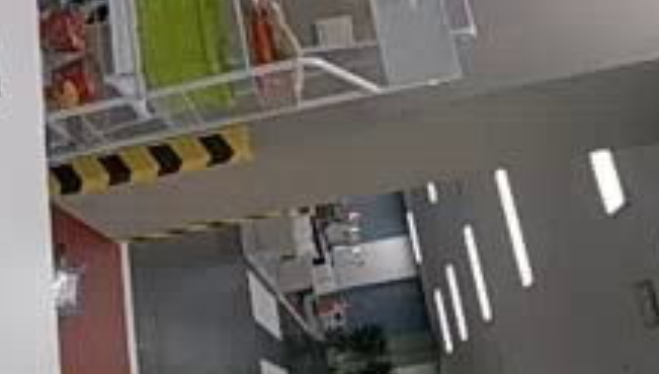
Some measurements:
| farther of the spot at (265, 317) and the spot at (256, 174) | The spot at (265, 317). |
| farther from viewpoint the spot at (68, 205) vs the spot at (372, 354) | The spot at (372, 354). |
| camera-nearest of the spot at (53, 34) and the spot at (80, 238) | The spot at (53, 34). |
